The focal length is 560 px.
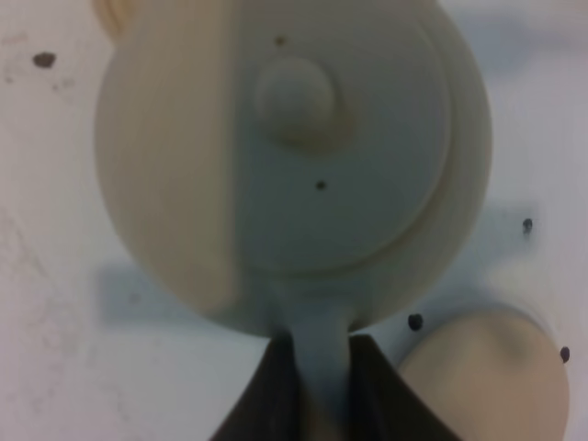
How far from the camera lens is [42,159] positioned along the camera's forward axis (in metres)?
0.194

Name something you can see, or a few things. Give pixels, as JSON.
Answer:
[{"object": "brown teapot", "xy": [294, 165]}]

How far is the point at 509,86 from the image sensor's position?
265mm

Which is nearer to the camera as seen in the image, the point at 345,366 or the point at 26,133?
the point at 345,366

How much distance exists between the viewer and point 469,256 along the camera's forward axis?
10.45 inches

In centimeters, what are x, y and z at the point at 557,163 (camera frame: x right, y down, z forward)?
(12.9, -2.9, 28.0)

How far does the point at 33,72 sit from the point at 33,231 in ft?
0.177

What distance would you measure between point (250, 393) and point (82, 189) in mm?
133

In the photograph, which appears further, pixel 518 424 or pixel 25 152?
pixel 518 424

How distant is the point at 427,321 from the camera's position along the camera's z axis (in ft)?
0.852

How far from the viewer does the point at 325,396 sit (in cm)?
10.2

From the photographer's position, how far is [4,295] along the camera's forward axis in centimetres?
19.4

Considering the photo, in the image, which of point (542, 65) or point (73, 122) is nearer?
point (73, 122)

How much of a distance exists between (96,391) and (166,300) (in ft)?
0.134

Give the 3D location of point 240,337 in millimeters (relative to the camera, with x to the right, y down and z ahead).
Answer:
(-23, 47, 227)

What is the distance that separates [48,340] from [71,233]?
0.127 feet

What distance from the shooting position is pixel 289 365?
102 millimetres

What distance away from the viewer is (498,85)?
0.262 m
